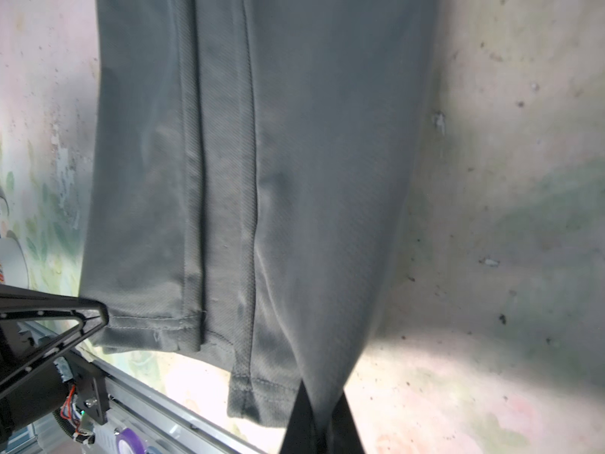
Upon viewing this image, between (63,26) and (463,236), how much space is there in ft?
1.251

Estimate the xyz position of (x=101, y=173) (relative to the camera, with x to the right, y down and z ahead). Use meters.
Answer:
(-0.159, -0.039, 0.216)

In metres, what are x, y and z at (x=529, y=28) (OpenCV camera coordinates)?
(0.080, -0.066, 0.088)

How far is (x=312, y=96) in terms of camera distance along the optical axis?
12.0 cm

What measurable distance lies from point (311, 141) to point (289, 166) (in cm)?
1.5

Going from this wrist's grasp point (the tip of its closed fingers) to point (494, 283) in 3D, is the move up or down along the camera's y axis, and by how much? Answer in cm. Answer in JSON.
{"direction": "up", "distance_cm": 3.2}

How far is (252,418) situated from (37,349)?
0.467 ft

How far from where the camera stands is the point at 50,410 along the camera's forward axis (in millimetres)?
329

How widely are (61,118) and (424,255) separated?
0.385m

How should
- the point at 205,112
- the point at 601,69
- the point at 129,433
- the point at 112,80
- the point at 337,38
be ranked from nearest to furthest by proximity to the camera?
the point at 601,69, the point at 337,38, the point at 205,112, the point at 112,80, the point at 129,433

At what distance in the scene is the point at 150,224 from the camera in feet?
0.615

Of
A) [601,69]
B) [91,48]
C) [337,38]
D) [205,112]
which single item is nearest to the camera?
[601,69]

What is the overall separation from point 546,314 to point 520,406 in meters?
0.041

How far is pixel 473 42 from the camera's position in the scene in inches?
3.81

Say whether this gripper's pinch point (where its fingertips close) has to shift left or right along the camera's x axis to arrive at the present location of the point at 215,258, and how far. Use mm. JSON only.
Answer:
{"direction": "left", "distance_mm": 60}

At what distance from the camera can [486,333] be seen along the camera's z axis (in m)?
0.105

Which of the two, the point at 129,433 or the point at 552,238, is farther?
the point at 129,433

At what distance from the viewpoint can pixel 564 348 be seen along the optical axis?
3.59 inches

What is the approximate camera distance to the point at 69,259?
345 mm

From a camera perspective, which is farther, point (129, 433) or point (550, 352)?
point (129, 433)

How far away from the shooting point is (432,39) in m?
0.102

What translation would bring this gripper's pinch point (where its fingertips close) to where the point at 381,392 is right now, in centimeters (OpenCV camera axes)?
(3.9, 3.1, 4.2)

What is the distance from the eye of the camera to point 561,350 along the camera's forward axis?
0.301ft

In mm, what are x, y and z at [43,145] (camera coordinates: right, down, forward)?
(-313, -92, 335)

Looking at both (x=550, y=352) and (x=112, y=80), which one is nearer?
(x=550, y=352)

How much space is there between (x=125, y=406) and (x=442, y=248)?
40.2cm

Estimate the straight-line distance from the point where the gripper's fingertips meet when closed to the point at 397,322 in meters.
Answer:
0.055
